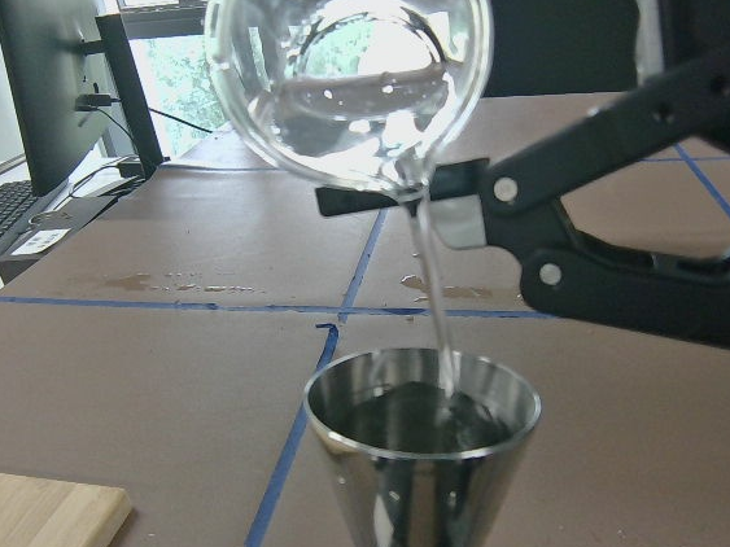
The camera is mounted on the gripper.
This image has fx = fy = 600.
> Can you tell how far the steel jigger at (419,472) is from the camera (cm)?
Somewhere near 16.0 centimetres.
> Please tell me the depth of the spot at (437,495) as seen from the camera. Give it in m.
Close to 0.165 metres.
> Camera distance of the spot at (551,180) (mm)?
Depth: 153 millimetres.
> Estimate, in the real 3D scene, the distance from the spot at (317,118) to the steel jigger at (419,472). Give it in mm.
101 millimetres
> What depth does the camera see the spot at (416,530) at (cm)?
Depth: 17.3 centimetres.
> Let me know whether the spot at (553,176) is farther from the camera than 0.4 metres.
nope
